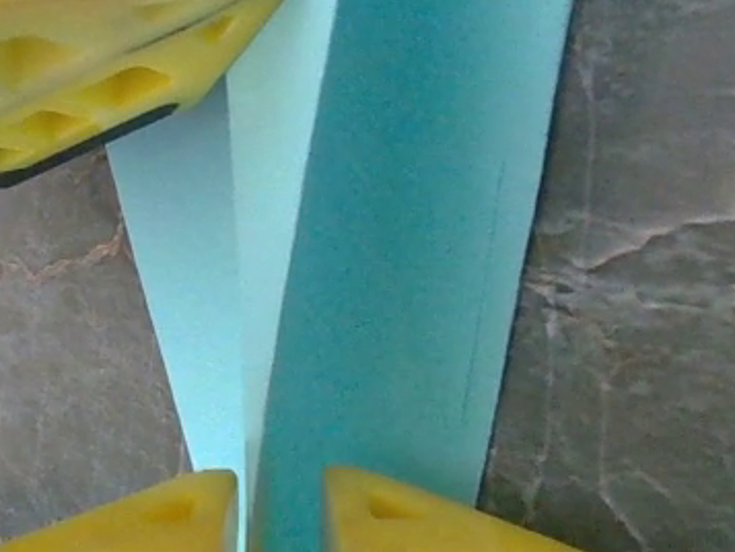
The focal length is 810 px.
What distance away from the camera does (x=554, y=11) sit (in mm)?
84

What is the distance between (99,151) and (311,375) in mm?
85

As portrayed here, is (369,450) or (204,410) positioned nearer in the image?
(369,450)

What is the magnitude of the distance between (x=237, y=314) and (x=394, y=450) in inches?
1.48

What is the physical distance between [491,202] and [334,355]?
0.024 m

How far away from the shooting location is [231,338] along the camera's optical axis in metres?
0.120

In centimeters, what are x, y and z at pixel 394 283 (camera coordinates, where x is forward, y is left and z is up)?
(8.8, -0.3, -0.1)

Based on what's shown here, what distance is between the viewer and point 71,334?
0.518 feet

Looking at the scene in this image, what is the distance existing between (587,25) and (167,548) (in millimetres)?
66

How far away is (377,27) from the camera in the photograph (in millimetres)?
81

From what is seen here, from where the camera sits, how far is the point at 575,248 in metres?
0.086

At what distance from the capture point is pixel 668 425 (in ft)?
0.262

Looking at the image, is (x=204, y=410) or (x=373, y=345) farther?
(x=204, y=410)

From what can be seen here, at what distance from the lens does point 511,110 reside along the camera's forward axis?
85mm

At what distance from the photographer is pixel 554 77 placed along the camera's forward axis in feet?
0.280

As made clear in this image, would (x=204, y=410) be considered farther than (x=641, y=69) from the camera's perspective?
Yes

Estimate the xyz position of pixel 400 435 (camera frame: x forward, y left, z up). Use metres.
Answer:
(0.092, -0.003, -0.017)

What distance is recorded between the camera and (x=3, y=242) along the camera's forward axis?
0.181 m

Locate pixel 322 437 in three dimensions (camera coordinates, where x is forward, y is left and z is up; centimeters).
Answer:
(9.1, 0.5, -1.8)

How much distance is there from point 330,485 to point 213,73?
4.9 centimetres
